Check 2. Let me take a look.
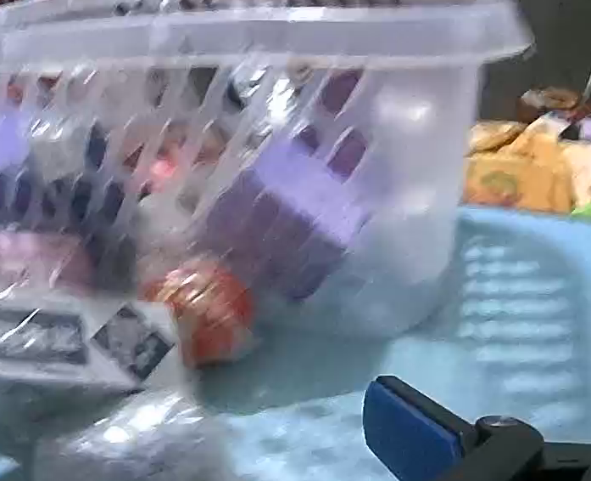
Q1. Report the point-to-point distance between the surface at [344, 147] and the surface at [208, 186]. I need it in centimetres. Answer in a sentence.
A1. In the real scene, the surface at [344, 147] and the surface at [208, 186] are separated by 5.4 cm, point to point.

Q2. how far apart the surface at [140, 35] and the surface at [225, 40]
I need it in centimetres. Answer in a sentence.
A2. The distance of the surface at [140, 35] from the surface at [225, 40] is about 3.0 cm.

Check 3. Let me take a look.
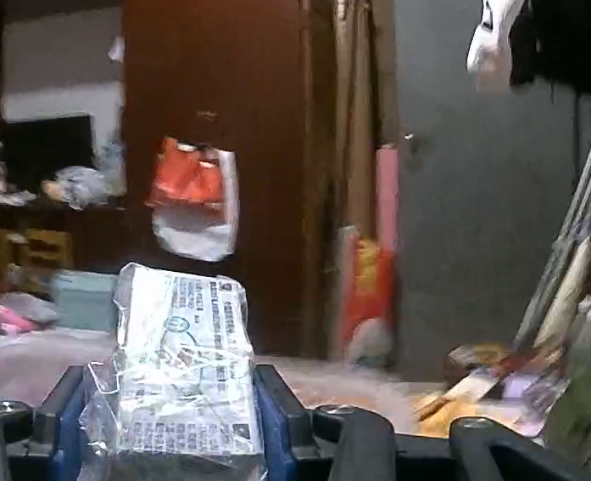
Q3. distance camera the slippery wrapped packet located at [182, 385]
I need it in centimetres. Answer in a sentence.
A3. In camera coordinates, the slippery wrapped packet located at [182, 385] has a depth of 12.1 cm.

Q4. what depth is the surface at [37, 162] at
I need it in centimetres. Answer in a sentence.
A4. The z-distance from the camera to the surface at [37, 162] is 294.2 cm.

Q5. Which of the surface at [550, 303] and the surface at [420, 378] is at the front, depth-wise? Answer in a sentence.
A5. Checking the surface at [550, 303] against the surface at [420, 378], the one with less depth is the surface at [550, 303].

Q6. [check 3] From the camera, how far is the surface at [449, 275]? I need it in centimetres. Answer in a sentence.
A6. The surface at [449, 275] lies at roughly 258.9 cm from the camera.

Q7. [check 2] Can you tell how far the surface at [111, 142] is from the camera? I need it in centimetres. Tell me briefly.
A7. The depth at the surface at [111, 142] is 23.4 cm.

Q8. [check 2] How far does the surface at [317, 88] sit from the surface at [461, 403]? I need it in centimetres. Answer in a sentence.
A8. From the surface at [461, 403] to the surface at [317, 88] it is 11.9 cm.

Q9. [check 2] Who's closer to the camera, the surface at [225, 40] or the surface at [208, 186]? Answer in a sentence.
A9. From the camera's viewpoint, the closer of the surface at [225, 40] and the surface at [208, 186] is the surface at [225, 40].

